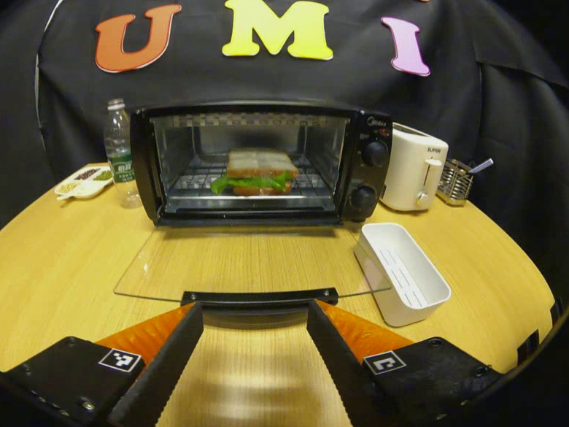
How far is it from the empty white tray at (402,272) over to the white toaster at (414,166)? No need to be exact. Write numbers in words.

eight inches

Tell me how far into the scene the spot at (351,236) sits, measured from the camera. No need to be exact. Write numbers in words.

thirteen inches

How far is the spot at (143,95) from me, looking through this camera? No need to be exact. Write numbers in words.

twenty inches

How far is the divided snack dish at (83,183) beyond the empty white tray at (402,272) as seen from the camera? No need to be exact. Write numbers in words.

five inches

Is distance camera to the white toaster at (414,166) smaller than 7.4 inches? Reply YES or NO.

NO

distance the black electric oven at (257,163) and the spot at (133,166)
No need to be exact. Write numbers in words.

six inches

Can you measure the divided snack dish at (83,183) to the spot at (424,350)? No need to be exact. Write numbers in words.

twenty-four inches

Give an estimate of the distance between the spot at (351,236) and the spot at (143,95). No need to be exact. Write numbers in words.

twenty-seven inches

